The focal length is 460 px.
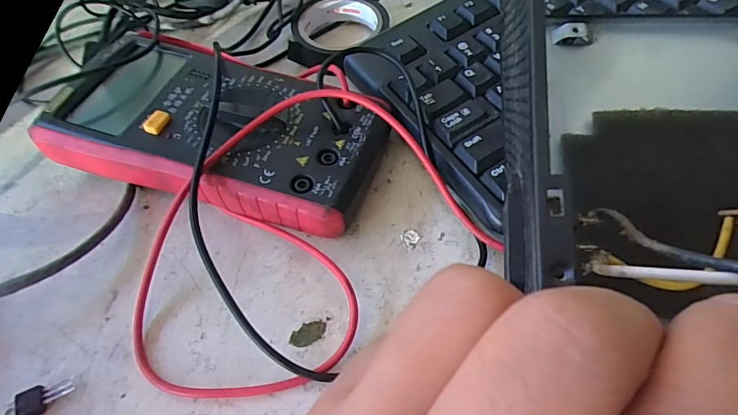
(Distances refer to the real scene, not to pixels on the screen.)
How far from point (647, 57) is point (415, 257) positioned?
141 millimetres

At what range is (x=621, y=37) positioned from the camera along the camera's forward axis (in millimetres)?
213

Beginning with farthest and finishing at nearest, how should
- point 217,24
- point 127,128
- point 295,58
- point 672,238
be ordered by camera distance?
point 217,24 > point 295,58 > point 127,128 > point 672,238

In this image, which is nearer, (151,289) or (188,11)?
(151,289)

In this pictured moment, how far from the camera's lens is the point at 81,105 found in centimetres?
22.6

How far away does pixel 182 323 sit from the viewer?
0.615 feet

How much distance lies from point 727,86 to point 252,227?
222 mm

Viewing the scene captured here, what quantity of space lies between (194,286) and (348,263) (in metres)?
0.068

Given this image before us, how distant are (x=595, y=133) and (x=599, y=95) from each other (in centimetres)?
2.2

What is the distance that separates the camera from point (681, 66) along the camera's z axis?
0.206 meters

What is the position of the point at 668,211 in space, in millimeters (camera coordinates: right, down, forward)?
(120, 2, 183)

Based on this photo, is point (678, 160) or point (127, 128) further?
point (127, 128)

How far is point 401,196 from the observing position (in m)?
0.225

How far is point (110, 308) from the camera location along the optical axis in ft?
0.637

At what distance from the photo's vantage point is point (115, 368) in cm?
17.9

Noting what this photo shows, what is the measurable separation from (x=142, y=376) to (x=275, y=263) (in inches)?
2.64

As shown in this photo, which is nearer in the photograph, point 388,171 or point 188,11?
point 388,171

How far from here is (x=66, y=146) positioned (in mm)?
210

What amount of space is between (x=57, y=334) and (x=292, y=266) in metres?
0.098

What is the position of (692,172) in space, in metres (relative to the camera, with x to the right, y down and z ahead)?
(0.134, -0.015, 0.188)

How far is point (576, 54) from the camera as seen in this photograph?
0.212 meters

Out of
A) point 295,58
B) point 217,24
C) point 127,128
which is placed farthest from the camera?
point 217,24

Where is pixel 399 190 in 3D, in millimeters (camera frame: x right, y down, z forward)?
(15, -9, 227)
